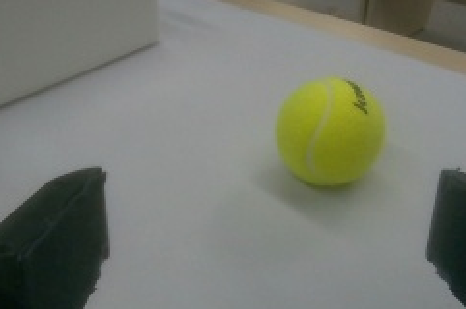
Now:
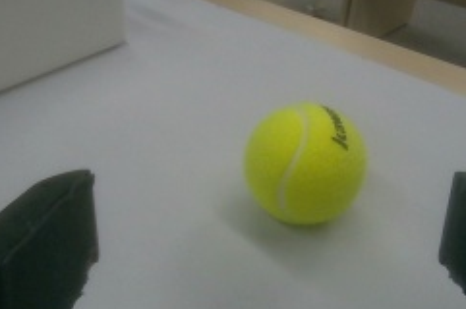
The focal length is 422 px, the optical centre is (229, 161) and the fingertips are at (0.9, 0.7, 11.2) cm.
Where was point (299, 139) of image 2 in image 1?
[324, 105]
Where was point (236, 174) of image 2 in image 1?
[267, 144]
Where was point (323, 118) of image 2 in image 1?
[345, 88]
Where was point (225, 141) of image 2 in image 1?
[254, 122]
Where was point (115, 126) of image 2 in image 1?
[153, 112]
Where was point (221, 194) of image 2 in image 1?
[250, 163]
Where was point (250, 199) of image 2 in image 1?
[280, 165]
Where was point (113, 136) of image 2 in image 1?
[151, 120]
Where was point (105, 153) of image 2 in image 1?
[145, 134]
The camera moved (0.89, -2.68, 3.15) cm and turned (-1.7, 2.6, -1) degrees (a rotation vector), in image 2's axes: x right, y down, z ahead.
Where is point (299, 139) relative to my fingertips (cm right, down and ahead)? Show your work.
In image 1: (324, 105)
Lens distortion: small
With the camera's turn undone = (324, 105) rotated by (1.7, -2.6, 1) degrees = (305, 94)
Shift in y = 94 - 139 = -45 px
Pixels from centre = 94 - 161 = -67 px
Depth = (focal length * move down - pixels from centre * move ahead) / shift = (422 * (-2.68) - (-67) * 3.15) / (-45) = (-1130.96 - (-211.05)) / (-45) = -919.91 / (-45) = 20.4 cm
Right of the camera = (x - centre x) * depth / focal length = (299 - 229) * 20.4 / 422 = 3.4 cm
Down from the camera = (y - centre y) * depth / focal length = (139 - 161) * 20.4 / 422 = -1.1 cm
From the fingertips = (right, down, depth) - fingertips = (3.4, -1.1, 20.4) - (0.9, 0.7, 11.2) = (2.5, -1.8, 9.2) cm
If I closed now, would that point be between the fingertips? no
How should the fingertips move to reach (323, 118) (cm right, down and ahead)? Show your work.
In image 1: (345, 88)
Lens distortion: small
With the camera's turn undone = (345, 88) rotated by (1.7, -2.6, 1) degrees = (327, 78)
Shift in y = 78 - 118 = -40 px
Pixels from centre = 78 - 161 = -83 px
Depth = (focal length * move down - pixels from centre * move ahead) / shift = (422 * (-2.68) - (-83) * 3.15) / (-40) = (-1130.96 - (-261.45)) / (-40) = -869.51 / (-40) = 21.7 cm
Right of the camera = (x - centre x) * depth / focal length = (323 - 229) * 21.7 / 422 = 4.8 cm
Down from the camera = (y - centre y) * depth / focal length = (118 - 161) * 21.7 / 422 = -2.2 cm
From the fingertips = (right, down, depth) - fingertips = (4.8, -2.2, 21.7) - (0.9, 0.7, 11.2) = (3.9, -2.9, 10.5) cm
If I closed now, would that point be between the fingertips? no
